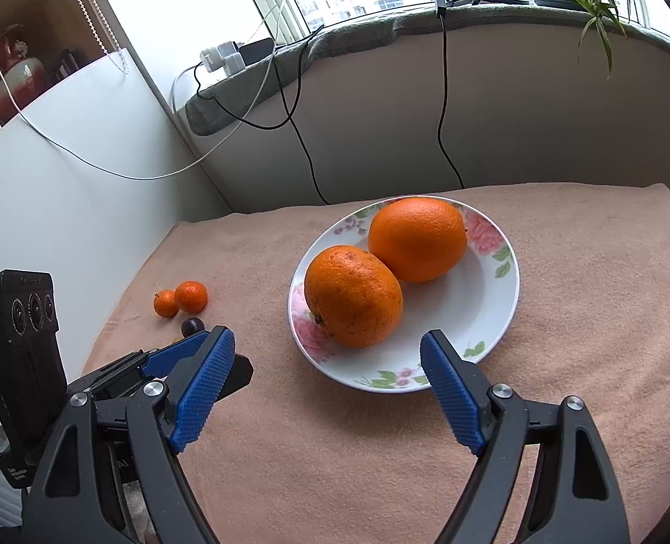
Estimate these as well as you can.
Camera-to-surface at x=118, y=351 range?
(a) 316 mm
(b) 641 mm
-> a
Is the separation between the big orange @ x=354, y=295 and the camera under 280 mm?
(a) Yes
(b) No
-> a
Pick the nearer of the floral plate @ x=506, y=288 and the surface at x=200, y=169.
(a) the surface at x=200, y=169
(b) the floral plate @ x=506, y=288
-> b
Which one's nearer, the surface at x=202, y=190 or the surface at x=167, y=132?
(a) the surface at x=167, y=132
(b) the surface at x=202, y=190
-> a
